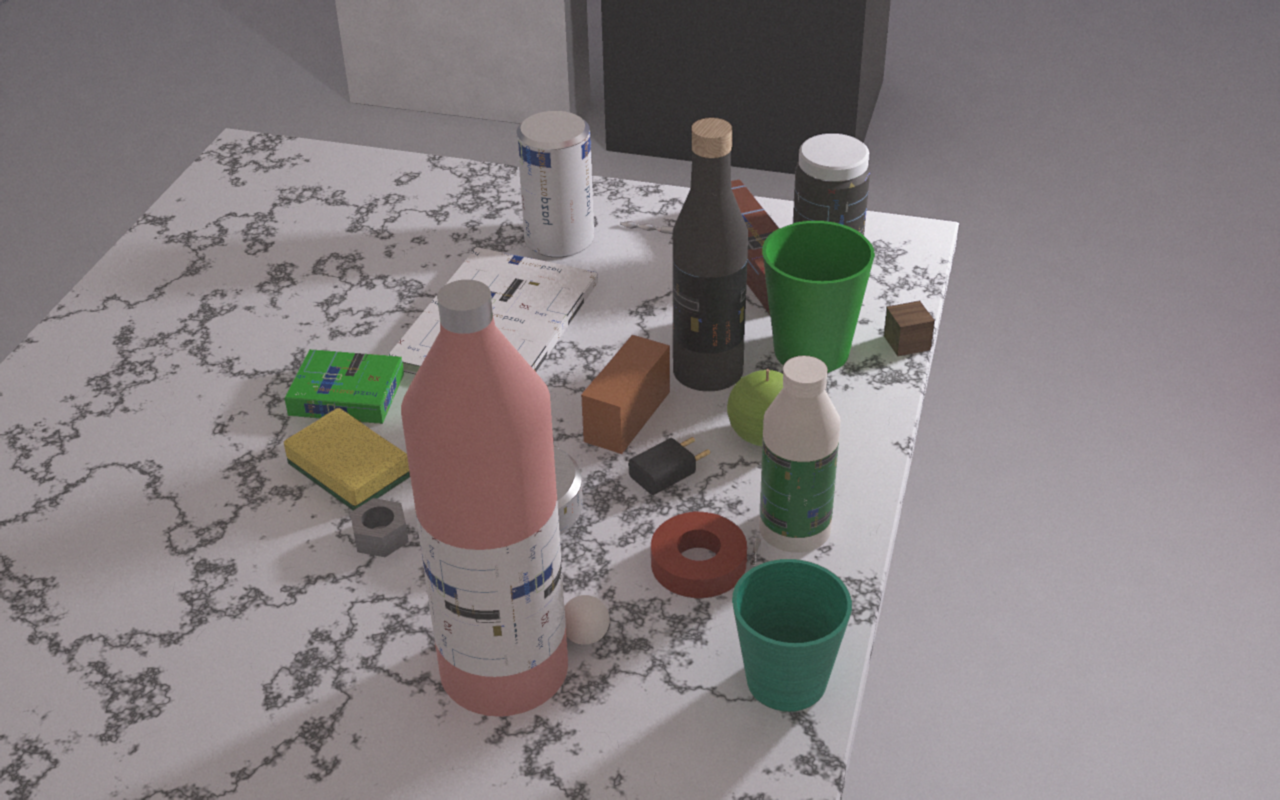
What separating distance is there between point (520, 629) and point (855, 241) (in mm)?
485

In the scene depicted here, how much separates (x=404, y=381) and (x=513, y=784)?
1.408ft

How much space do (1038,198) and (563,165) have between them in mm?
2018

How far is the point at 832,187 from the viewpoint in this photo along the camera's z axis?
1.35m

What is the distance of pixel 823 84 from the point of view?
311.3cm

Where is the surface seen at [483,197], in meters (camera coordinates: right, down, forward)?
(-0.155, -0.200, 1.526)

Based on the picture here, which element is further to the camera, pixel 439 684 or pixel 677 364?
pixel 677 364

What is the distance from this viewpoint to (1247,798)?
2.03 metres

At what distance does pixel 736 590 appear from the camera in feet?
3.29

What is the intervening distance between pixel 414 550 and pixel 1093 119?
266.8 cm

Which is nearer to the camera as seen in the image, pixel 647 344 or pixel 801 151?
pixel 647 344

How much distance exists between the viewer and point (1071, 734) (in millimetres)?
2115

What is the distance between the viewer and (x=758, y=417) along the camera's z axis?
1.19 metres

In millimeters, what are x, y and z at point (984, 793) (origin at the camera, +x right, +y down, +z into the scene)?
(456, 521, 2043)

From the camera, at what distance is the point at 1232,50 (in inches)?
144.49

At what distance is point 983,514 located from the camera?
2.45 m

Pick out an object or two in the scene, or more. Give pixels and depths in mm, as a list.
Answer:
- box (345, 385): 1266 mm
- bottle (799, 460): 1080 mm

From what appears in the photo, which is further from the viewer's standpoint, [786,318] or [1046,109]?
[1046,109]
